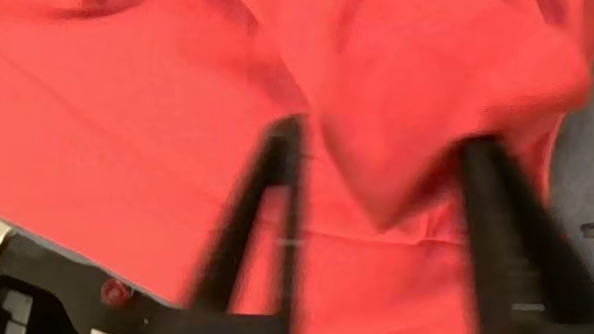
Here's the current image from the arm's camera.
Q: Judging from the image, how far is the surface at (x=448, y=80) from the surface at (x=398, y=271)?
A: Somewhere around 6.8 centimetres.
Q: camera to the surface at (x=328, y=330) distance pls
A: 17.5 centimetres, roughly.
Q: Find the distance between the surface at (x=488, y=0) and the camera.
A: Roughly 12.0 centimetres from the viewpoint.
